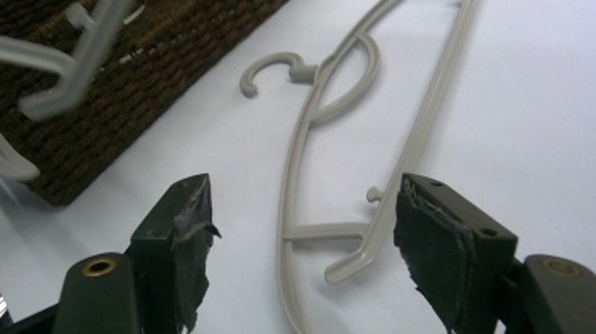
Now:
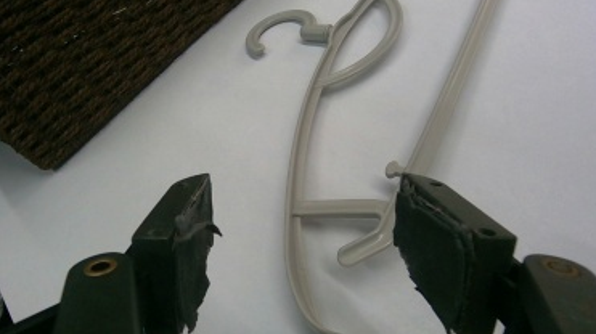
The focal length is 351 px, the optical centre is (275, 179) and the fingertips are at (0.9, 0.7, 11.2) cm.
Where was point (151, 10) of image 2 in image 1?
[154, 58]
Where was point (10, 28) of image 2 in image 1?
[30, 81]
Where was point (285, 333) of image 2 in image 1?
out of view
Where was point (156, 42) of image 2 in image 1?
[158, 86]
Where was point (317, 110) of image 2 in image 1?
[305, 142]
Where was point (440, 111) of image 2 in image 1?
[415, 140]
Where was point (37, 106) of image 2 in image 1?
[51, 148]
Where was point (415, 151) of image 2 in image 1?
[392, 176]
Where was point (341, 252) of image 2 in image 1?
[328, 271]
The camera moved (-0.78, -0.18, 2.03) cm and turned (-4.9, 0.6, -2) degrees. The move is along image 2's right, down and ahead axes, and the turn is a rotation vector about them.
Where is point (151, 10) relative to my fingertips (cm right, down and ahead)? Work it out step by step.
Match in image 1: (154, 58)
Lens distortion: small
With the camera's turn undone = (154, 58) rotated by (4.9, -0.6, 2) degrees = (151, 18)
Parallax in y = 18 - 10 = 8 px, too small to triangulate
Depth ≈ 29.5 cm
Right of the camera ≈ -10.5 cm
Down from the camera ≈ -14.4 cm
Offset = (right, down, depth) - fingertips = (-10.5, -14.4, 29.5) - (0.9, 0.7, 11.2) = (-11.4, -15.1, 18.3) cm
Would the fingertips close on that exact spot? no
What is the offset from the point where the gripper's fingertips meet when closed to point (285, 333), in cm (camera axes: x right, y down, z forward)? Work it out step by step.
Match in image 1: out of view, so can't triangulate
Depth ≈ 17.5 cm
Right of the camera = (x - centre x) · depth / focal length = (285 - 275) · 17.5 / 351 = 0.5 cm
Down from the camera = (y - centre y) · depth / focal length = (333 - 179) · 17.5 / 351 = 7.7 cm
Offset = (right, down, depth) - fingertips = (0.5, 7.7, 17.5) - (0.9, 0.7, 11.2) = (-0.4, 7.0, 6.3) cm
Would the fingertips close on that exact spot? no
